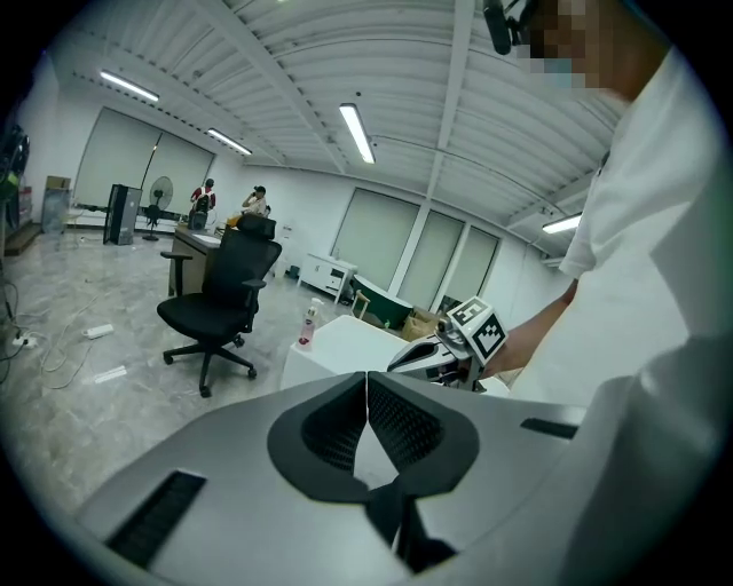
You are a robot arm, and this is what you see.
Prompt: Is point <493, 353> out past 0.09 metres from the camera?
Options: Yes | No
Response: Yes

Prompt: How far away from the viewer does point <414, 272> sit?
Options: 3.52 metres | 1.94 metres | 1.07 metres
Response: 3.52 metres

Prompt: Would you say point <400, 167> or point <436, 300> is farther from the camera?
Options: point <436, 300> | point <400, 167>
Response: point <436, 300>

Prompt: What's the spatial distance between point <397, 193> and point <414, 272>?
Options: 1.73 metres | 3.64 metres | 0.82 metres
Response: 1.73 metres

Prompt: Does point <397, 193> sit beyond the 4.9 metres mark from the camera?
Options: Yes | No
Response: No

Prompt: What distance is point <331, 316> from the camera at?
Options: 0.65 metres | 2.66 metres | 1.32 metres
Response: 2.66 metres

